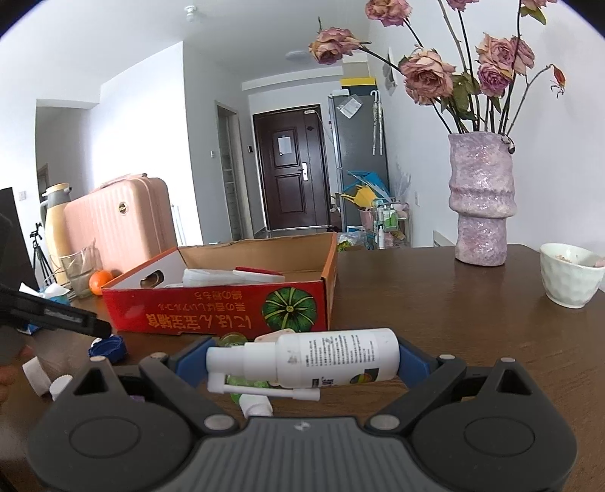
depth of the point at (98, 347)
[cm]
28.1 cm
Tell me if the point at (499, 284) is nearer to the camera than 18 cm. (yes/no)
no
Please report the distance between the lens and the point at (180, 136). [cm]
246.2 cm
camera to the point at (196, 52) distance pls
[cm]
235.6 cm
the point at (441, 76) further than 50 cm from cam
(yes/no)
no
